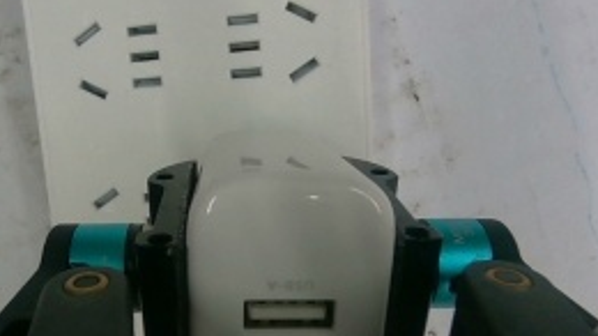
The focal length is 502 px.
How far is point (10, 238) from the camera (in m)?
0.169
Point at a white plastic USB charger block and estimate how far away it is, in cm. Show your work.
Position in the image: (281, 309)
Edges: (192, 303), (385, 303)
Span in pixels = 385 - 192 = 193 px
Physical span: about 3.3 cm
Depth = focal length * physical span / span in pixels = 502 * 3.3 / 193 = 8.6 cm
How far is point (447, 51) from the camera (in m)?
0.146
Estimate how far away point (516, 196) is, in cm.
15.0
